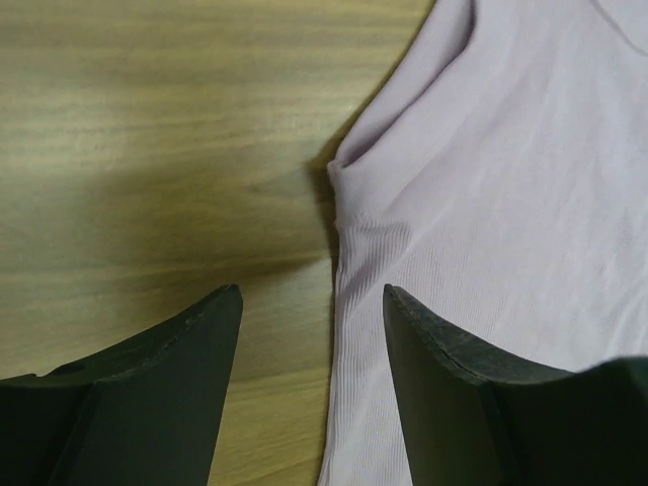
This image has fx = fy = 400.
Prompt: Given 200 millimetres, is the surface at column 405, row 73 nearer the camera than that?
Options: Yes | No
Response: Yes

Prompt: Given 300 millimetres, is the surface at column 477, row 172 nearer the camera than that?
Options: No | Yes
Response: Yes

Prompt: Given 200 millimetres, is the surface at column 33, row 300 nearer the camera than that?
Options: No | Yes
Response: Yes

Prompt: Given 80 millimetres, is the surface at column 452, row 239 nearer the camera than that?
Options: Yes | No
Response: No

Prompt: Given 120 millimetres, is the surface at column 520, row 230 nearer the camera than that?
Options: Yes | No
Response: No

